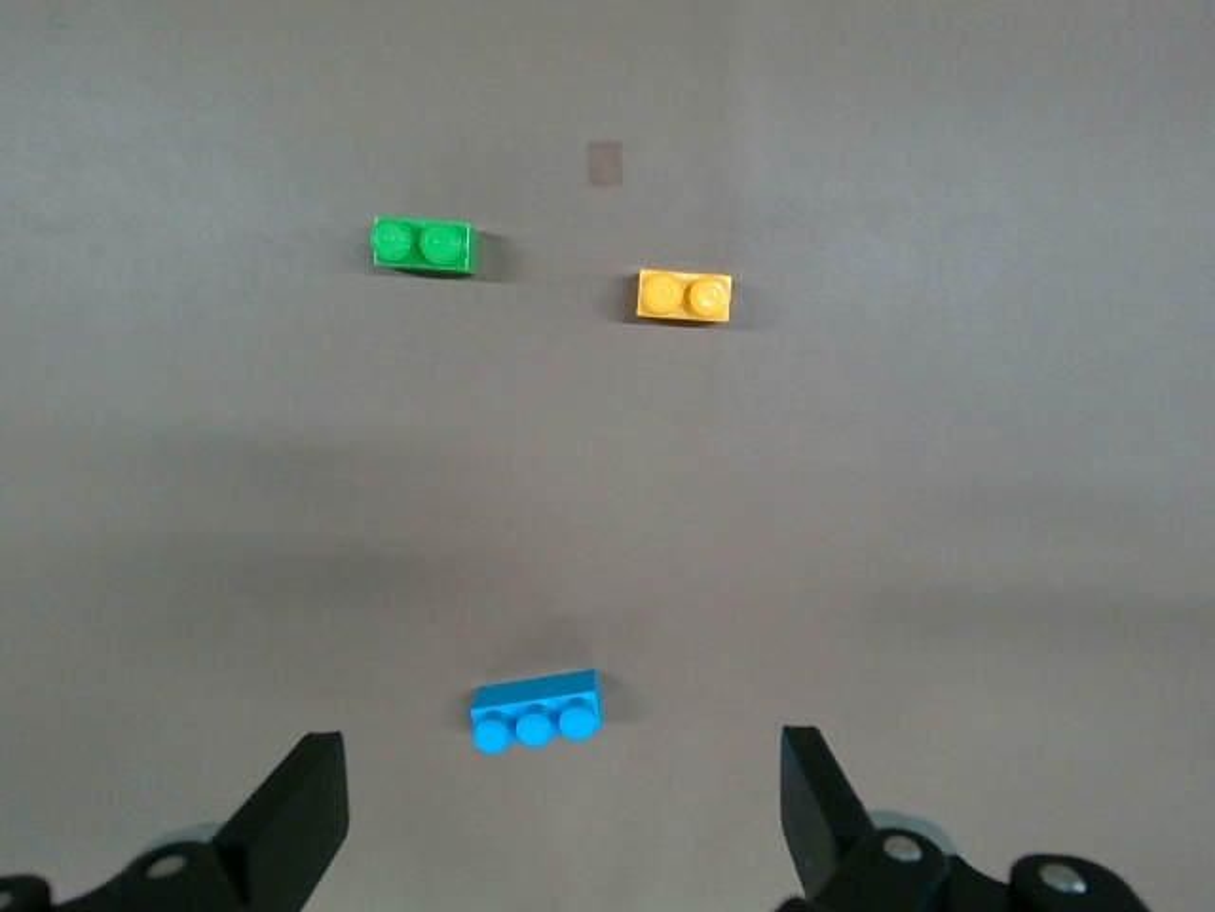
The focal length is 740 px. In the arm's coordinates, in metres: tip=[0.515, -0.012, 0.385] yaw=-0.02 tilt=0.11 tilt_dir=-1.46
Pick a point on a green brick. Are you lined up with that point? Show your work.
Green brick: at (411, 246)
Spot straight below the gripper: (592, 446)
Gap right in the picture: about -0.114 m
Gap up in the picture: about 0.143 m
Picture right, in the arm's axes = (cos(yaw), sin(yaw)) = (cos(-0.02), sin(-0.02)) = (1.000, -0.020)
Picture up, in the arm's axes = (-sin(yaw), cos(yaw)) = (0.020, 1.000)
Move = gap right * picture right + gap up * picture up = -0.114 * (1.000, -0.020) + 0.143 * (0.020, 1.000) = (-0.111, 0.145) m
New position = tip + move = (0.515, -0.012) + (-0.111, 0.145) = (0.404, 0.133) m
Distance to move = sqrt((-0.111)^2 + 0.145^2) = 0.183 m
Lined up (within 0.02 m)? 0.183 >= 0.02, so no
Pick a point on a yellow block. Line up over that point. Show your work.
Yellow block: at (669, 295)
Spot straight below the gripper: (592, 446)
Gap right in the picture: about 0.055 m
Gap up in the picture: about 0.109 m
Picture right, in the arm's axes = (cos(yaw), sin(yaw)) = (cos(-0.02), sin(-0.02)) = (1.000, -0.020)
Picture up, in the arm's axes = (-sin(yaw), cos(yaw)) = (0.020, 1.000)
Move = gap right * picture right + gap up * picture up = 0.055 * (1.000, -0.020) + 0.109 * (0.020, 1.000) = (0.057, 0.108) m
New position = tip + move = (0.515, -0.012) + (0.057, 0.108) = (0.572, 0.096) m
Distance to move = sqrt(0.057^2 + 0.108^2) = 0.122 m
Lined up already (within 0.02 m)? 0.122 >= 0.02, so no
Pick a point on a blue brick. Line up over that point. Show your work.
Blue brick: at (528, 711)
Spot straight below the gripper: (592, 446)
Gap right in the picture: about -0.050 m
Gap up in the picture: about -0.191 m
Picture right, in the arm's axes = (cos(yaw), sin(yaw)) = (cos(-0.02), sin(-0.02)) = (1.000, -0.020)
Picture up, in the arm's axes = (-sin(yaw), cos(yaw)) = (0.020, 1.000)
Move = gap right * picture right + gap up * picture up = -0.050 * (1.000, -0.020) + (-0.191) * (0.020, 1.000) = (-0.054, -0.190) m
New position = tip + move = (0.515, -0.012) + (-0.054, -0.190) = (0.461, -0.202) m
Distance to move = sqrt((-0.054)^2 + (-0.190)^2) = 0.198 m
Lined up already (within 0.02 m)? 0.198 >= 0.02, so no
